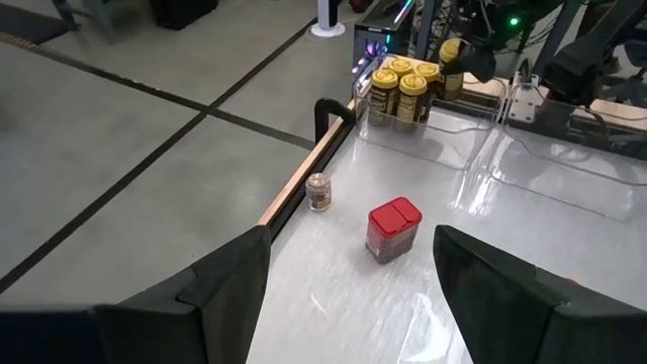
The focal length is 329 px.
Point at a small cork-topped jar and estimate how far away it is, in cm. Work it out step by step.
Location: (318, 190)
Edges: (318, 173), (318, 211)
Size in the image = 211 - 173 = 38 px
Actual size: about 6.5 cm
Distance = focal length * actual size / size in the image = 329 * 6.5 / 38 = 56.3 cm
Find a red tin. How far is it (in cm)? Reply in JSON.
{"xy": [392, 227], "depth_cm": 43.4}
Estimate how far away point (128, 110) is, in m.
2.235
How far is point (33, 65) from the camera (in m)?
2.677
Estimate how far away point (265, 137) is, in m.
1.998
